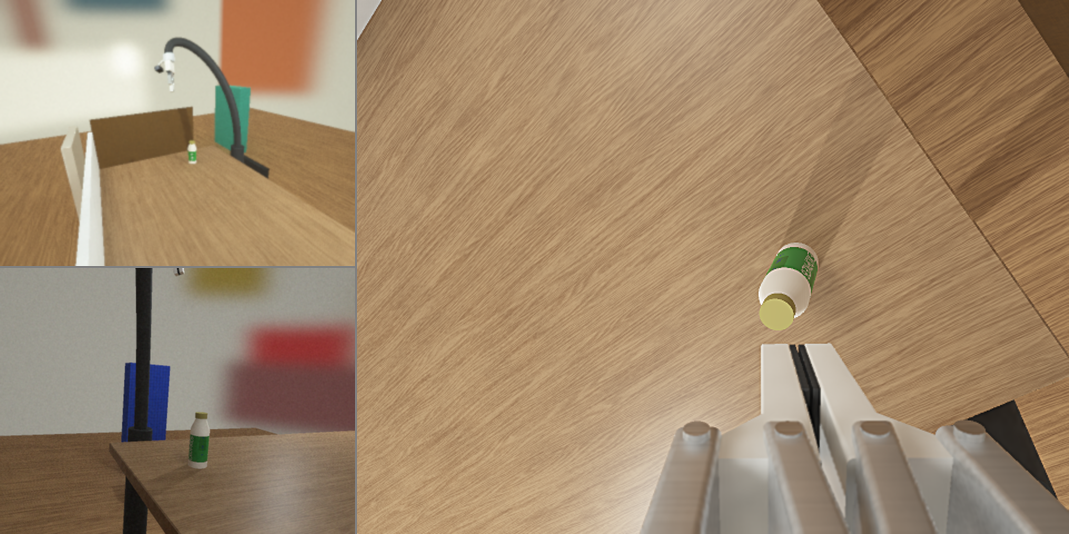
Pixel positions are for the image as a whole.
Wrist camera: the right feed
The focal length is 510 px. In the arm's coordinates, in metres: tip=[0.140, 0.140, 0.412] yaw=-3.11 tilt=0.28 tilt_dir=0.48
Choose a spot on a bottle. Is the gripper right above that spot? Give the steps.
Bottle: pixel (788, 285)
Where the gripper would land: (852, 151)
Error right in the image ≈ -0.045 m
Error up in the image ≈ -0.105 m
Image right, in the arm's axes = (cos(yaw), sin(yaw)) = (cos(-3.11), sin(-3.11)) = (-1.000, -0.032)
Image up, in the arm's axes = (-sin(yaw), cos(yaw)) = (0.032, -1.000)
Move = error right × image right + error up × image up = -0.045 × (-1.000, -0.032) + (-0.105) × (0.032, -1.000) = (0.042, 0.106) m
Goal = tip + move = (0.140, 0.140) + (0.042, 0.106) = (0.182, 0.246) m
Distance to move = √(0.042² + 0.106²) = 0.114 m
Lined up (within 0.02 m)? 0.114 ≥ 0.02, so no
